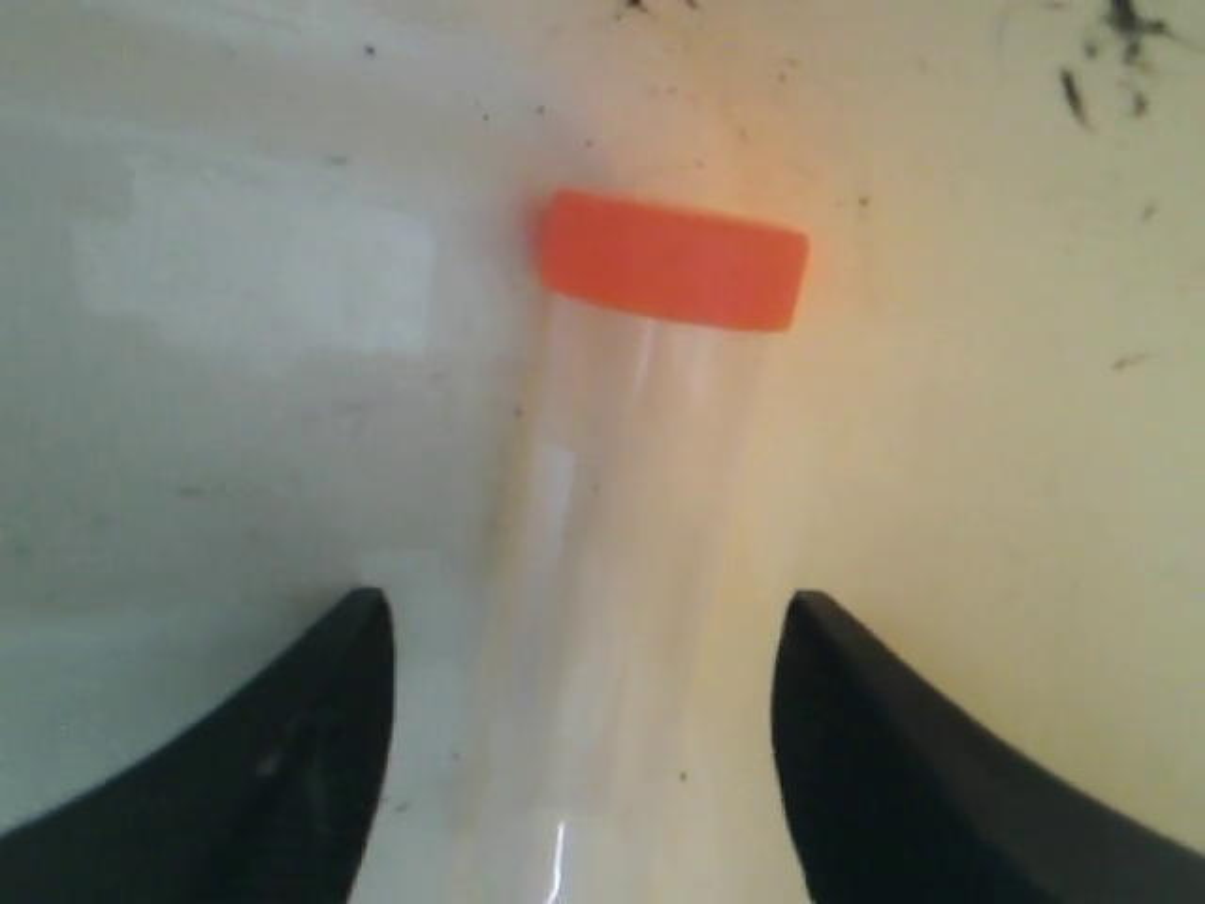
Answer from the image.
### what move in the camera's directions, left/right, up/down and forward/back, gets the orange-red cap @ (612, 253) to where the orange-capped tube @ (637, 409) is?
right by 0.4 cm / down by 2.0 cm / forward by 1.7 cm

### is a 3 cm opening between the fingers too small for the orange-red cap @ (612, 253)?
no

